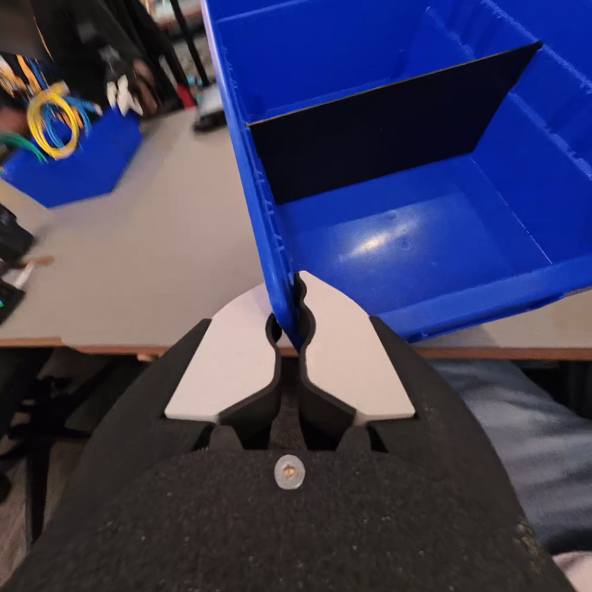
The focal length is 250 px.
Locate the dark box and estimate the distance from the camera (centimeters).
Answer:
(3, 304), 43.4 centimeters

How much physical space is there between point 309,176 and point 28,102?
1.266 m

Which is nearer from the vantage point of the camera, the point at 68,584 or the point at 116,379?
the point at 68,584

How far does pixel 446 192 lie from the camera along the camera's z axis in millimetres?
217

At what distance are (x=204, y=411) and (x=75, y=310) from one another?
46.3cm

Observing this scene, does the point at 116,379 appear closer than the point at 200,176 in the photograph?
No

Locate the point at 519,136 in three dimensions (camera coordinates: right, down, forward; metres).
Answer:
(0.164, -0.117, 0.188)

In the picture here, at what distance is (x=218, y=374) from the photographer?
73 mm

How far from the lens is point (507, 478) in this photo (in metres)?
0.052

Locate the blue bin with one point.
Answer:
[417,254]

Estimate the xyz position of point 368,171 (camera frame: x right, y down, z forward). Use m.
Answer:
(0.061, -0.106, 0.217)

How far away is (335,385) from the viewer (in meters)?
0.070

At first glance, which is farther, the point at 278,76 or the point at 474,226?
the point at 278,76

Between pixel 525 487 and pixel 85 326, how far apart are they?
53.4 cm

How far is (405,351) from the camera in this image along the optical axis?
0.081m

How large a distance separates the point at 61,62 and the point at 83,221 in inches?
27.28

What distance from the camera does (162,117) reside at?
30.88 inches

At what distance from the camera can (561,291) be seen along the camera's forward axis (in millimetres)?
127

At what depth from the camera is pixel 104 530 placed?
42 mm
